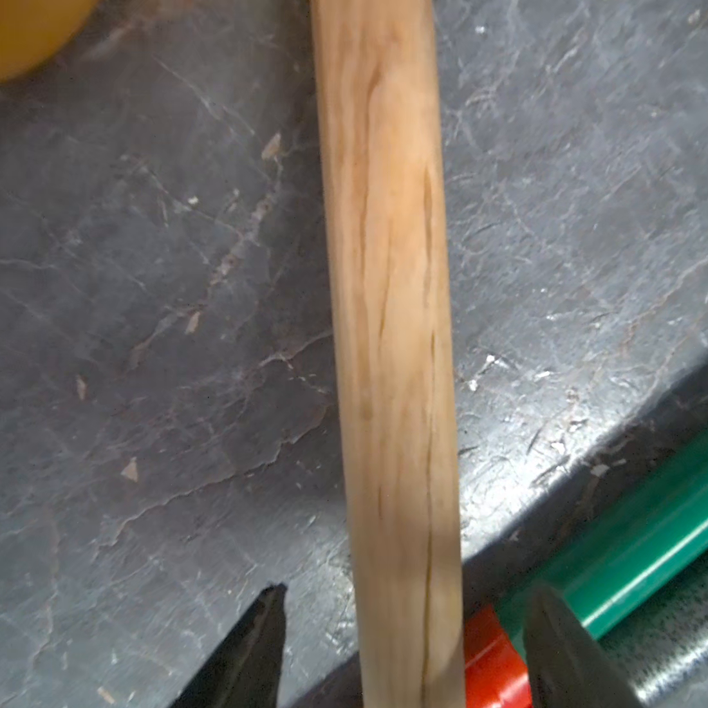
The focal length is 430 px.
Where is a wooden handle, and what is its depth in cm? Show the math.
Location: (394, 333)
Endpoints: (338, 389), (453, 381)
Span in pixels = sqrt((453 - 338)^2 + (389 - 381)^2) = 115 px
Actual span: about 2.4 cm
Depth = focal length * actual span / span in pixels = 430 * 2.4 / 115 = 9.0 cm
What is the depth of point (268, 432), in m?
0.121
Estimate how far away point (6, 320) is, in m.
0.109
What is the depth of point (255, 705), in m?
0.083
